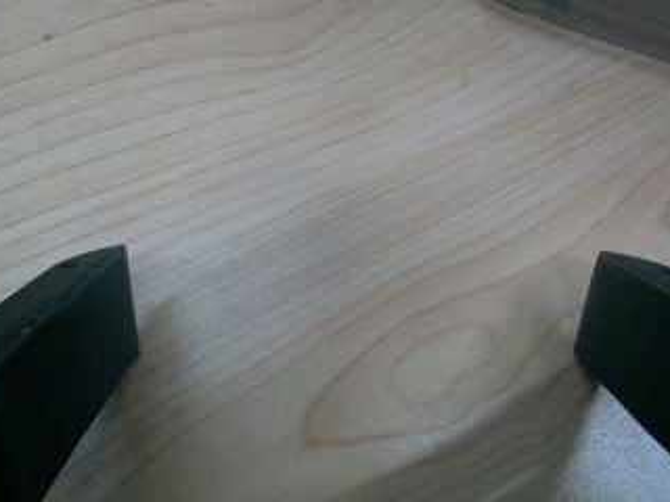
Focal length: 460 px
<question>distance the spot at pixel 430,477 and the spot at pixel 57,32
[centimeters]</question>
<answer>About 15.7 centimeters.</answer>
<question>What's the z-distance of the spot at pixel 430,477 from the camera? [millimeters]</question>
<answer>88 millimeters, roughly.</answer>
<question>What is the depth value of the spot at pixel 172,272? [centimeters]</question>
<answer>Somewhere near 10.3 centimeters.</answer>
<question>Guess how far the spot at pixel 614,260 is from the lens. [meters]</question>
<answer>0.080 meters or so.</answer>
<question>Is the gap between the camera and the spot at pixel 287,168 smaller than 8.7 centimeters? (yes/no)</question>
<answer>no</answer>
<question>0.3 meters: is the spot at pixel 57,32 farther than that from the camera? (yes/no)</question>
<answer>no</answer>
